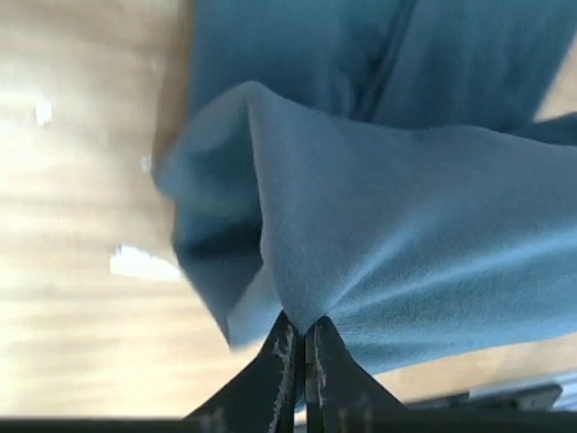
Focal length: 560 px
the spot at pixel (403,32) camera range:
25.9 centimeters
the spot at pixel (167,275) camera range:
27.9 centimeters
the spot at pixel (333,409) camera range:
7.8 centimeters
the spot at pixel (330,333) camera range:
12.0 centimeters
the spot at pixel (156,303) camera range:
28.6 centimeters
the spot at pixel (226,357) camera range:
33.3 centimeters
